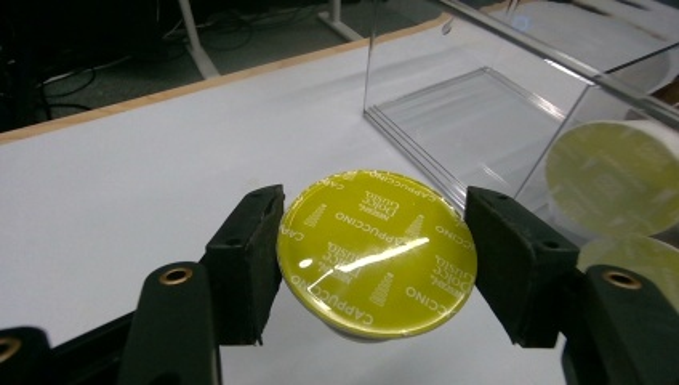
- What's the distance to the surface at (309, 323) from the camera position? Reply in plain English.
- It's 9 inches away.
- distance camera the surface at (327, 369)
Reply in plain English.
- I'd estimate 8 inches.
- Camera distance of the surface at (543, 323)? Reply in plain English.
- About 3 inches.
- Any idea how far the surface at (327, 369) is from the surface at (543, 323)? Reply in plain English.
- roughly 6 inches
